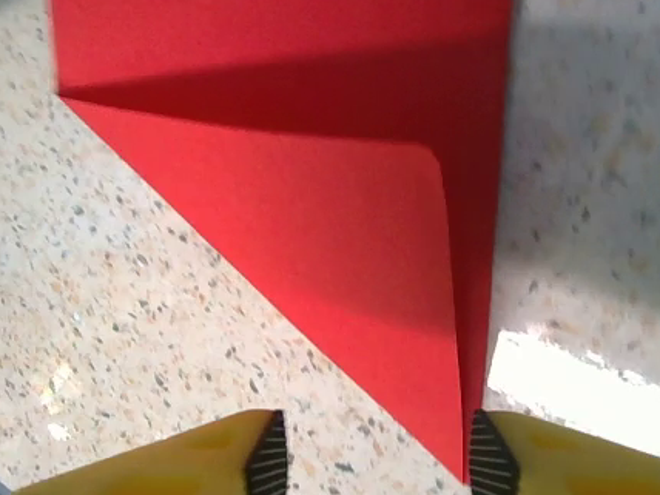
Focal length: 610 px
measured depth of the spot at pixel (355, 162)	13.9 cm
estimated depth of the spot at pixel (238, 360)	17.7 cm
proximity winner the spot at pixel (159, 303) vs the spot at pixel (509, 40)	the spot at pixel (509, 40)
